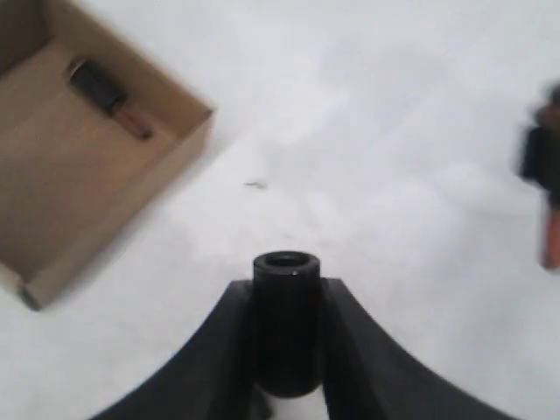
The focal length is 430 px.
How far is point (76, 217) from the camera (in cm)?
29.9
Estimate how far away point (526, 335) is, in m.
0.37
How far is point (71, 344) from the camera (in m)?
0.26
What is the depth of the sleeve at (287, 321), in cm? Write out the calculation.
True size ~ 3.6 cm
Edges: (287, 251), (287, 397)
Apparent size = 397 - 251 = 146 px
Distance = focal length * true size / apparent size = 430 * 3.6 / 146 = 10.6 cm
